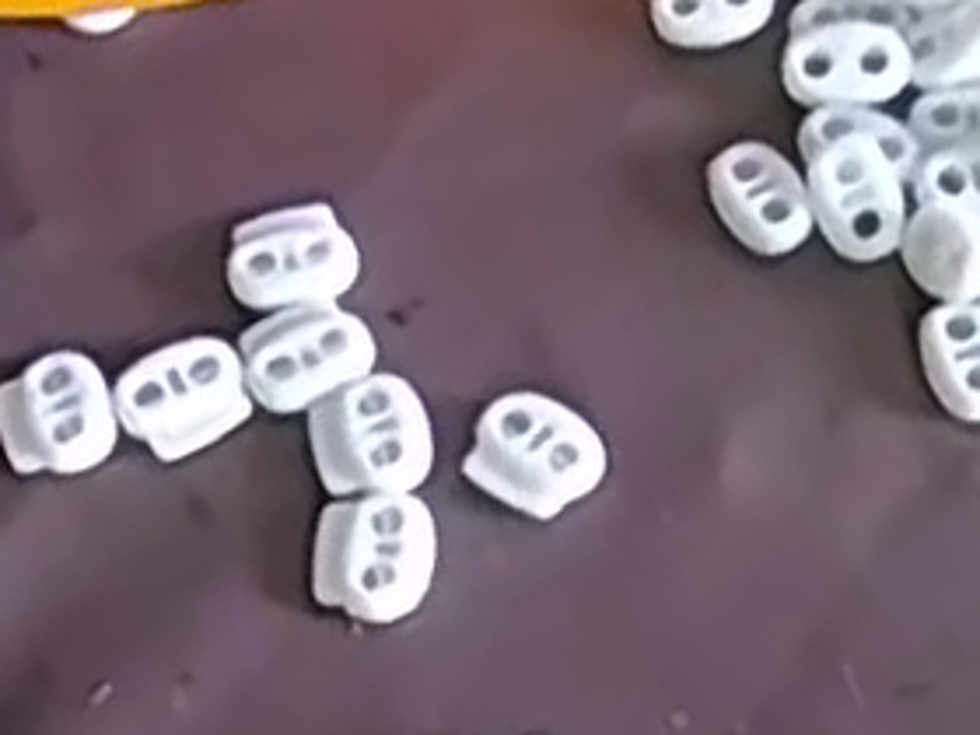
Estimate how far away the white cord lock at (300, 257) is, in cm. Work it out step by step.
Endpoints: (225, 259), (360, 258)
Actual size ≈ 2.3 cm
Size in the image = √((360 − 225)² + (259 − 258)²) = 135 px
Focal length ≈ 2200 px
Distance from the camera = focal length × actual size / size in the image = 2200 × 2.3 / 135 = 37.5 cm
